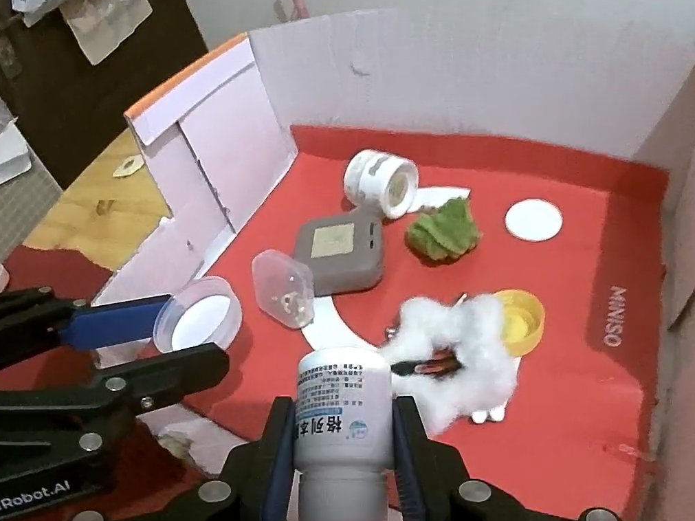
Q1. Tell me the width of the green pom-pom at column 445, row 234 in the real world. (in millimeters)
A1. 35 millimeters

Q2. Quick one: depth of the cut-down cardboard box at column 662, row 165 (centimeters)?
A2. 17.4 centimeters

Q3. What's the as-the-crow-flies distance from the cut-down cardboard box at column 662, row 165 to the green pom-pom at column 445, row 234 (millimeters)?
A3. 134 millimeters

